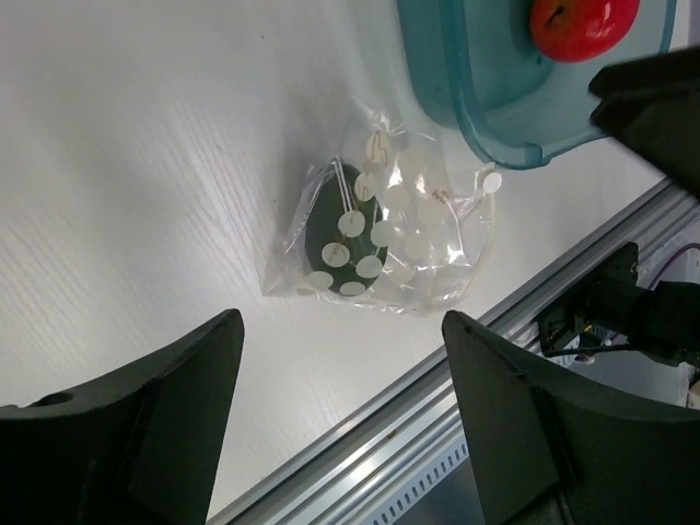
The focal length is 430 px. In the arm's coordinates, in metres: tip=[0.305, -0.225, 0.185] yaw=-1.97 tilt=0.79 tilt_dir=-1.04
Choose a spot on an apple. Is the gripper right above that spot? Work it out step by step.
Apple: pixel (570, 30)
Going straight down, the gripper lands at: (217, 237)
Offset right in the image ≈ 0.276 m
Offset up in the image ≈ 0.157 m
Image right, in the arm's axes = (cos(yaw), sin(yaw)) = (cos(-1.97), sin(-1.97)) = (-0.389, -0.921)
Image up, in the arm's axes = (-sin(yaw), cos(yaw)) = (0.921, -0.389)
Move = offset right · image right + offset up · image up = 0.276 · (-0.389, -0.921) + 0.157 · (0.921, -0.389) = (0.037, -0.315) m
Goal = tip + move = (0.305, -0.225) + (0.037, -0.315) = (0.342, -0.540) m
Length of the move = √(0.037² + (-0.315)²) = 0.317 m
Lined up (within 0.02 m)? 0.317 ≥ 0.02, so no
